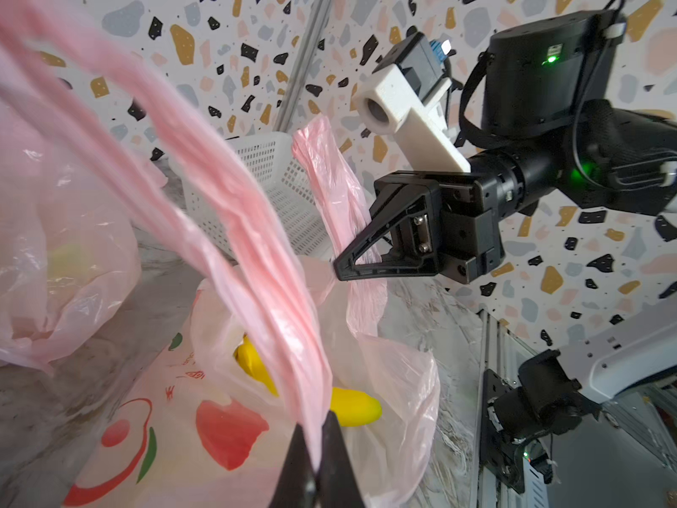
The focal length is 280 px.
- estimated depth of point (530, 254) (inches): 27.3
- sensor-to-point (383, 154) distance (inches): 29.9
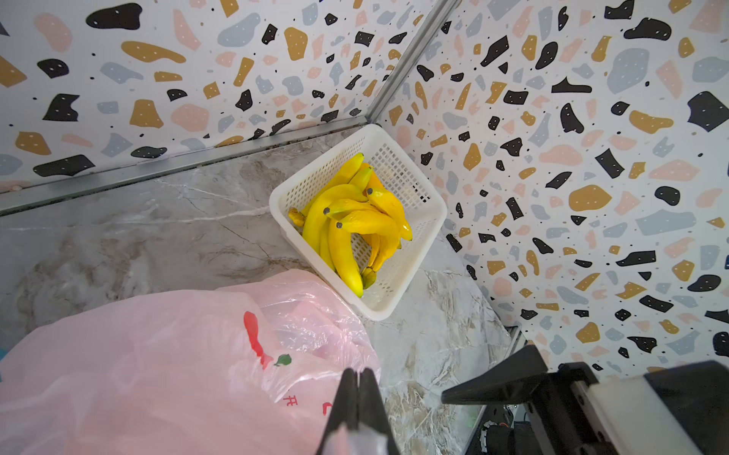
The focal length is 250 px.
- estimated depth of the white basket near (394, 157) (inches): 23.3
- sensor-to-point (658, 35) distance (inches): 15.7
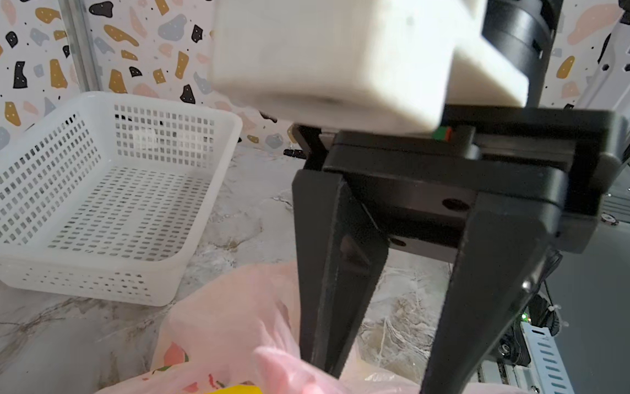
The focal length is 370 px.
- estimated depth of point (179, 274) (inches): 15.9
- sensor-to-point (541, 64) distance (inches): 5.7
